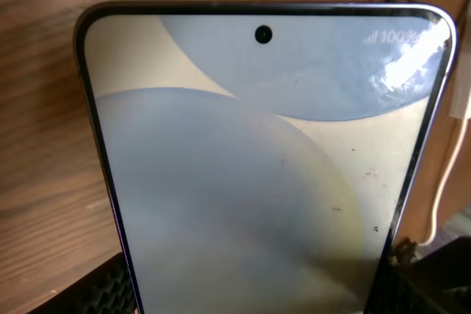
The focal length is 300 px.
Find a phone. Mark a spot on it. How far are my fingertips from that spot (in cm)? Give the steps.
Where the fingertips would meet: pixel (239, 269), depth ≈ 9.5 cm
Phone: pixel (263, 101), depth ≈ 6.2 cm
Ahead = object depth - fingertip depth = 6.2 - 9.5 = -3.3 cm
Right of the fingertips ≈ 0.5 cm
Down from the fingertips ≈ -4.7 cm
Total distance = sqrt(ahead^2 + right^2 + down^2) = sqrt((-3.3)^2 + 0.5^2 + (-4.7)^2) = 5.8 cm
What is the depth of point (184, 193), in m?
0.073
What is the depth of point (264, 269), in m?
0.084
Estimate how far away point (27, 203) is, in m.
0.182
